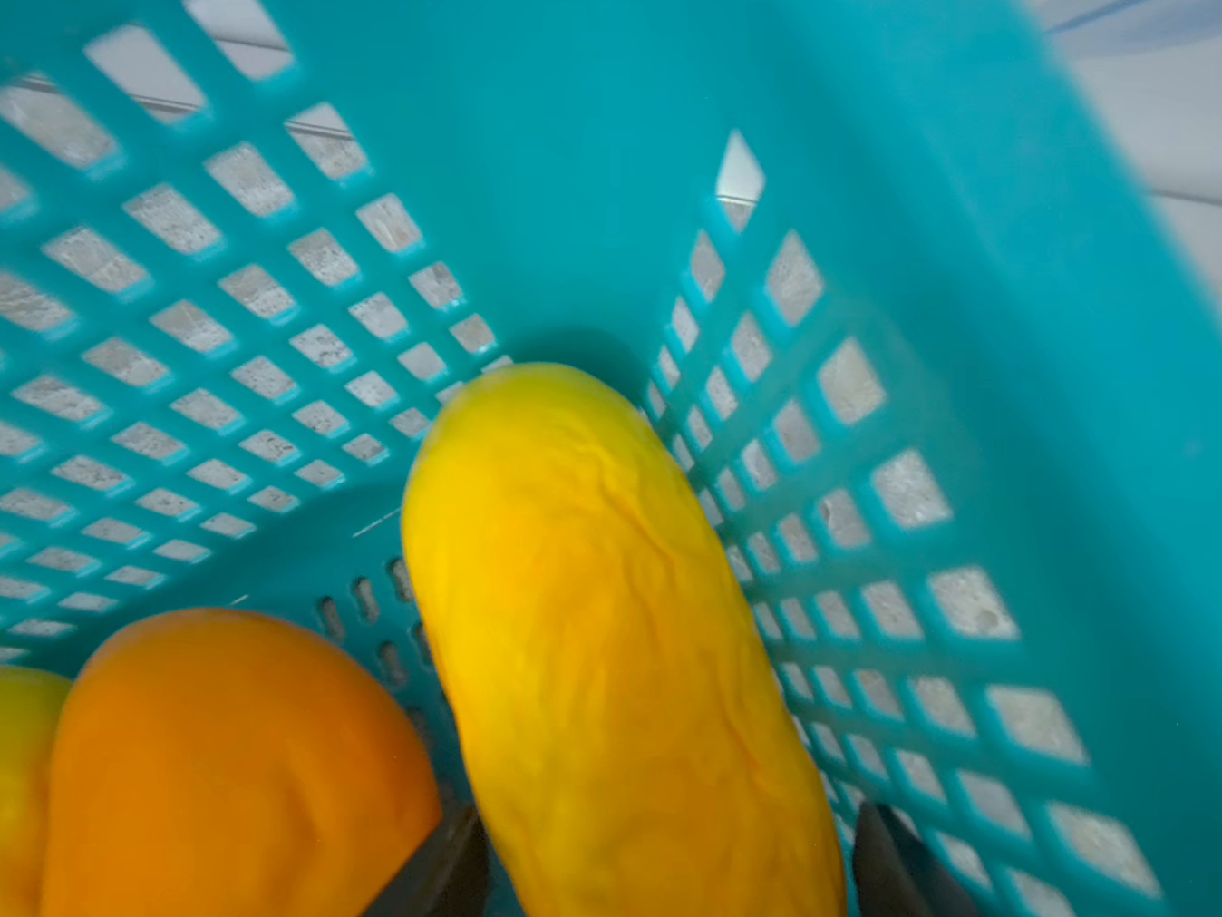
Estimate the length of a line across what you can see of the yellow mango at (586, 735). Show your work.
Actual span ≈ 4.8 cm
Edges: (471, 784), (768, 659)
Span in pixels = √((768 − 471)² + (784 − 659)²) = 322 px
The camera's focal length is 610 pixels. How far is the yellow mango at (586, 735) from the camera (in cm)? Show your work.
Distance from the camera = focal length × actual span ÷ span in pixels = 610 × 4.8 ÷ 322 = 9.1 cm
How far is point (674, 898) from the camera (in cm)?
8.2
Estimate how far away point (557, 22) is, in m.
0.07
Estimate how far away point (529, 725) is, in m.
0.09
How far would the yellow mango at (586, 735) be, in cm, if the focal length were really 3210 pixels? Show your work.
Distance from the camera = focal length × actual span ÷ span in pixels = 3210 × 4.8 ÷ 322 = 47.9 cm
